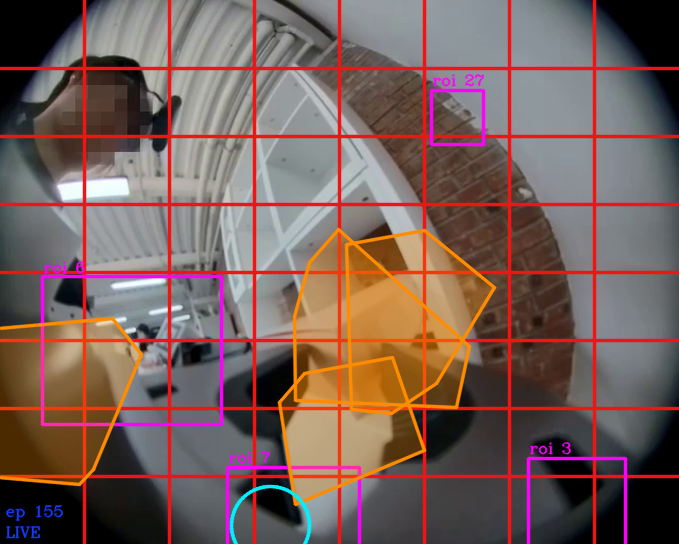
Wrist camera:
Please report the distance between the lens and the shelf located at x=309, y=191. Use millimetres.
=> 548 millimetres.
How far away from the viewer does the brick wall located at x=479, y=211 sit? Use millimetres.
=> 354 millimetres.
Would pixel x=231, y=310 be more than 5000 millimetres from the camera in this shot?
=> Nope.
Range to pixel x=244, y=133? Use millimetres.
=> 986 millimetres.
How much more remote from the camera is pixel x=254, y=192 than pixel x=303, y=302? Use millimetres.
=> 181 millimetres.
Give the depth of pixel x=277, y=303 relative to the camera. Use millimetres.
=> 1018 millimetres.
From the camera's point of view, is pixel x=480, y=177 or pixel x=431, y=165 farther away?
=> Pixel x=431, y=165.
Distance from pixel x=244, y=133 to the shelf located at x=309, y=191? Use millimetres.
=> 1193 millimetres.
